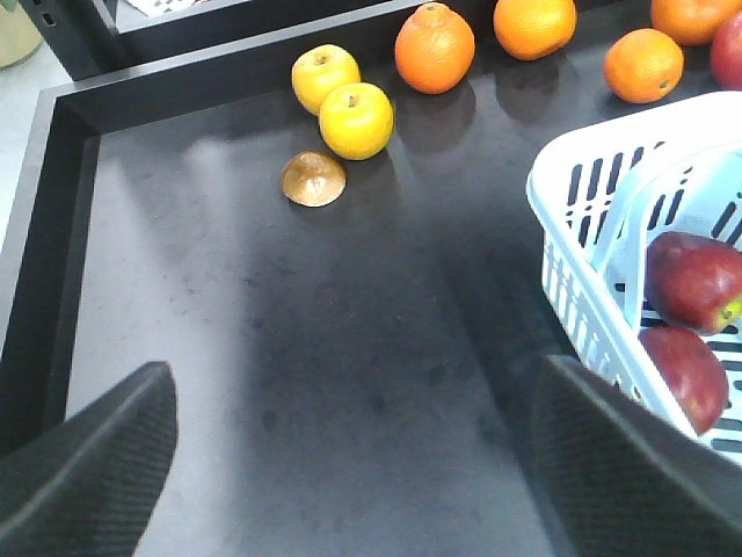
**Question:** How far ahead along the tool axis is the basket from the TCP?
**Answer:** 20.8 cm

**Question:** Lateral offset direction of the basket relative to the TCP: left or right?
**Answer:** right

